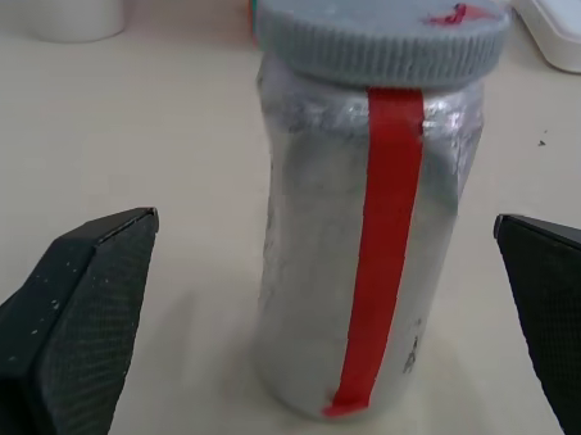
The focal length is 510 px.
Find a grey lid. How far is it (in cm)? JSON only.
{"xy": [381, 26], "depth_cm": 8.1}
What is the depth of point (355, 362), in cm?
11.9
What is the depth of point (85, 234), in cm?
7.9
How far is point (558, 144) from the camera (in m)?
0.252
